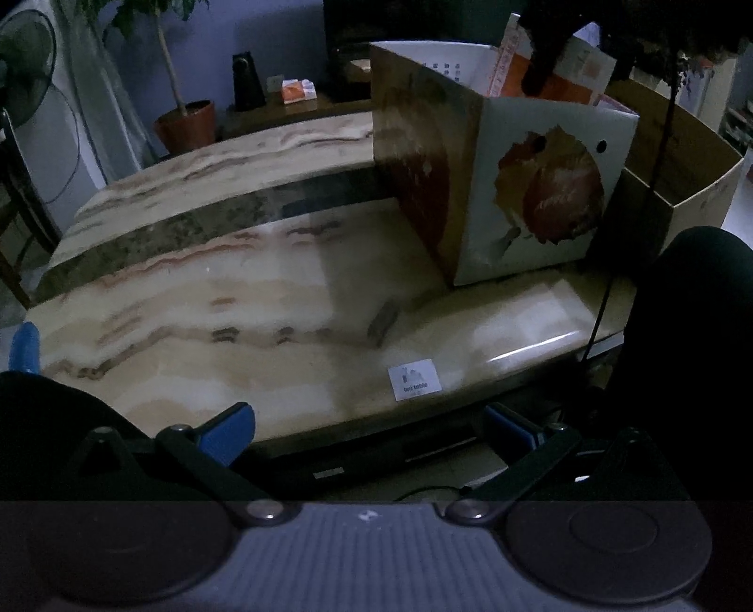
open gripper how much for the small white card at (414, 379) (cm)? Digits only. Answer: 4.3
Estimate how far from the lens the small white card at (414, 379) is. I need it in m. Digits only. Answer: 0.315
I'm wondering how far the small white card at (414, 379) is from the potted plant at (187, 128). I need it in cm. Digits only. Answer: 122.0
